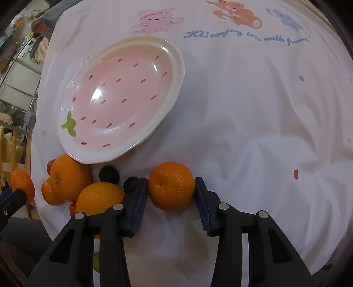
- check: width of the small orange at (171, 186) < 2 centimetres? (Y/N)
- N
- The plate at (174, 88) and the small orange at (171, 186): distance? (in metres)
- The direct distance between the plate at (174, 88) and the small orange at (171, 186) works out to 0.093 metres.
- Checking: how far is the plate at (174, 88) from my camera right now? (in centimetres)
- From the lens, the plate at (174, 88) is about 12.7 centimetres away.
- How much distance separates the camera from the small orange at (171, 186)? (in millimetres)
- The depth of the small orange at (171, 186) is 101 millimetres.
